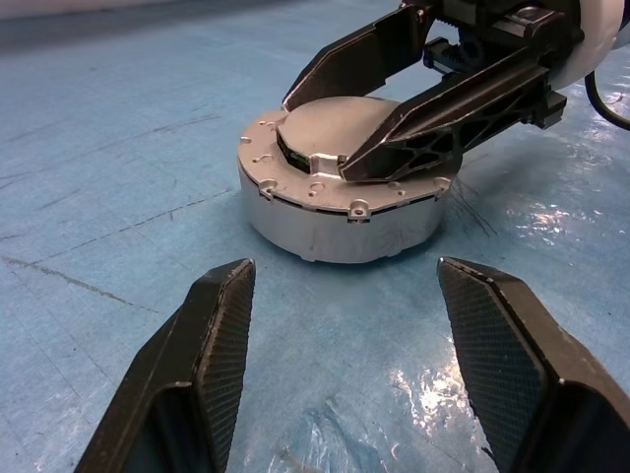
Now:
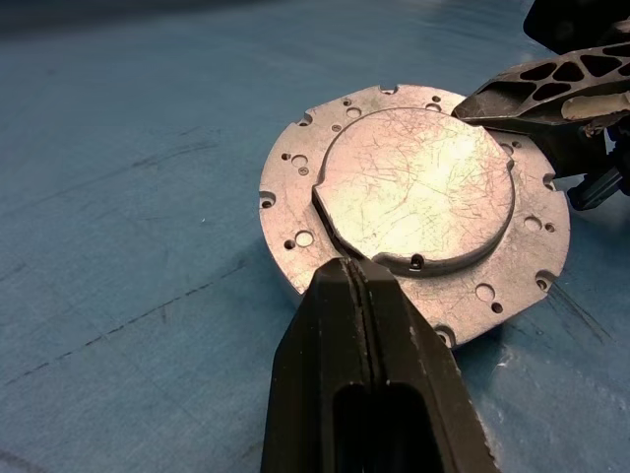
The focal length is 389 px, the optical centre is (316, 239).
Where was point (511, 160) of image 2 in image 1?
hidden
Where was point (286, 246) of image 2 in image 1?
[253, 161]
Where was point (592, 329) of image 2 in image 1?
[483, 229]
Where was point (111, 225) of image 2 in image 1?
[137, 166]
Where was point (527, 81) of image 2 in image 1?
moved
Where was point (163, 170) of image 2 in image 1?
[177, 133]
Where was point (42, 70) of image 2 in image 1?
[86, 67]
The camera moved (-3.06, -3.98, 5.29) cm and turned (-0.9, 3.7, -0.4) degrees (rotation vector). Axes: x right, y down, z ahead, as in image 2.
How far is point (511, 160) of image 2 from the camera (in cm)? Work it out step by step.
In image 1: hidden, so can't triangulate
Depth ≈ 12.3 cm
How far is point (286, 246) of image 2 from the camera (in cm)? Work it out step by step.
In image 1: (253, 161)
Lens distortion: small
With the camera's turn undone = (253, 161) rotated by (0.9, -3.7, 0.4) degrees = (227, 153)
Parallax in y = 153 - 246 = -93 px
Pixels from centre = 153 - 239 = -86 px
Depth = (focal length · move down - pixels from centre · move ahead) / parallax = (389 · (-3.98) - (-86) · 5.29) / (-93) = (-1548.22 - (-454.94)) / (-93) = -1093.28 / (-93) = 11.8 cm
